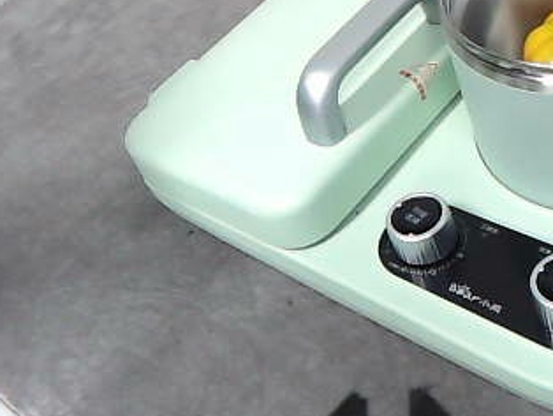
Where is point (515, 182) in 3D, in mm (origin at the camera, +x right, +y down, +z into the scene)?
(122, -13, 395)

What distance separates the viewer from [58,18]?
0.854 m

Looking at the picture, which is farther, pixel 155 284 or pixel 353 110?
pixel 155 284

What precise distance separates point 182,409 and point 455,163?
208mm

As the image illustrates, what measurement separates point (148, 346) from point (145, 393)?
3.4 cm

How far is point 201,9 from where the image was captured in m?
0.765

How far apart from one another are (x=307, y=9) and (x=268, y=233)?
0.176m

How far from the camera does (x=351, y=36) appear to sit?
424mm

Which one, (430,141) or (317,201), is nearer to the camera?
(317,201)

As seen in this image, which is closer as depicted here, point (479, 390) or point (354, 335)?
point (479, 390)

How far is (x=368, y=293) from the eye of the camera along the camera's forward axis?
39.5 centimetres

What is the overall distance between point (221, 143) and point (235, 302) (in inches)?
4.01

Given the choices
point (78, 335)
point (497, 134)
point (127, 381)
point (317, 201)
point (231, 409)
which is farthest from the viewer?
point (78, 335)

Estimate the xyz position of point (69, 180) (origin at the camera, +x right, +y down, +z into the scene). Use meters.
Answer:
(-0.161, -0.021, 0.655)

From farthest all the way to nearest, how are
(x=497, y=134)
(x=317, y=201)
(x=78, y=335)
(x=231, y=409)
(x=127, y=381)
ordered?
(x=78, y=335), (x=127, y=381), (x=231, y=409), (x=317, y=201), (x=497, y=134)

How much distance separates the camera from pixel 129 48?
0.763 metres

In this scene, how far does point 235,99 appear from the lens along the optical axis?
0.489 metres

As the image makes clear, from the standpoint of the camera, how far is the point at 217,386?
1.511 ft

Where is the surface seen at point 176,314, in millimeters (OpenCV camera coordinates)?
(-62, 67, 513)

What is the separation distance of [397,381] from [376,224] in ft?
0.278

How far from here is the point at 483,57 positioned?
1.143 ft

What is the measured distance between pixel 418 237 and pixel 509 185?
6.2cm

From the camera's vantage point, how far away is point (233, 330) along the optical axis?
48.6 centimetres
